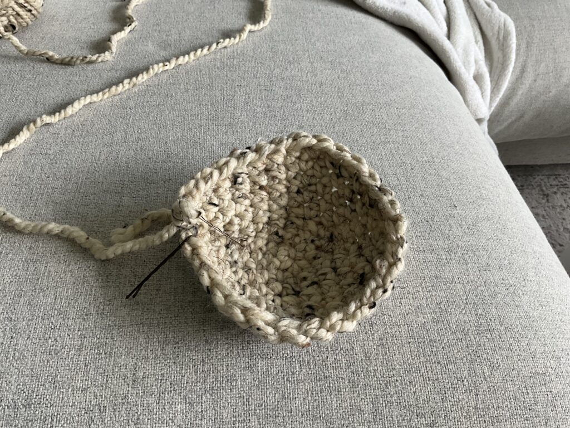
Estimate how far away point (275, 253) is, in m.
0.24
